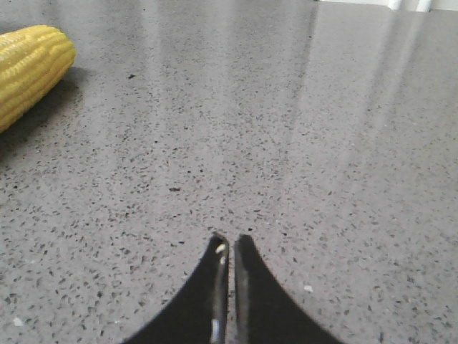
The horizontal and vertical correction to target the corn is 5.2 inches left and 2.2 inches up.
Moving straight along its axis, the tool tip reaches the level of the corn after 6.3 inches.
